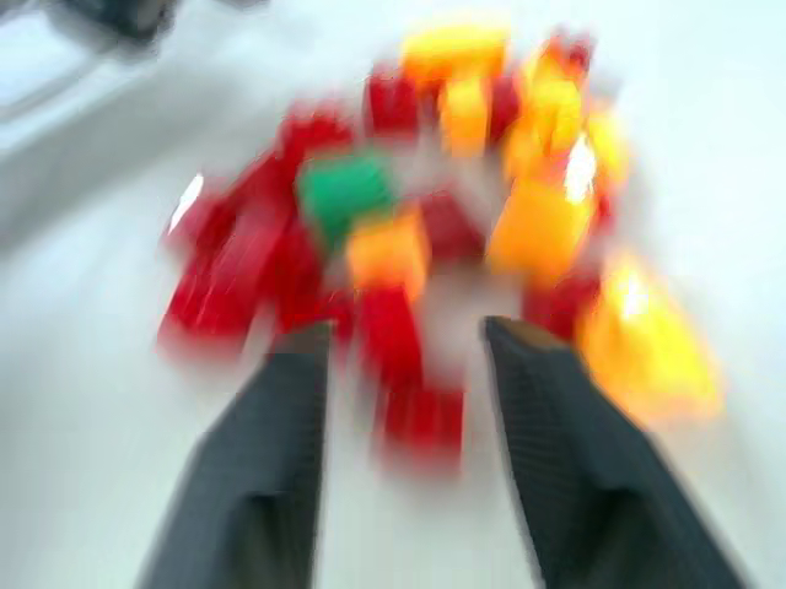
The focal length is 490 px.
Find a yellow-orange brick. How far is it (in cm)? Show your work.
Position in the image: (388, 252)
Opposite edges: (350, 270), (428, 251)
Apparent size = √((428 − 350)² + (270 − 251)²) = 80 px
Actual size ≈ 3.4 cm
Distance from the camera = focal length × actual size ÷ apparent size = 490 × 3.4 ÷ 80 = 20.8 cm
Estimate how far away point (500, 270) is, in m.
0.209
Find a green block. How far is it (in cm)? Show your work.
Position in the image: (339, 189)
Opposite edges: (308, 214), (383, 165)
Apparent size = √((383 − 308)² + (214 − 165)²) = 90 px
Actual size ≈ 4.1 cm
Distance from the camera = focal length × actual size ÷ apparent size = 490 × 4.1 ÷ 90 = 22.3 cm
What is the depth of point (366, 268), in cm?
18.9
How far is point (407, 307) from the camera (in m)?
0.176
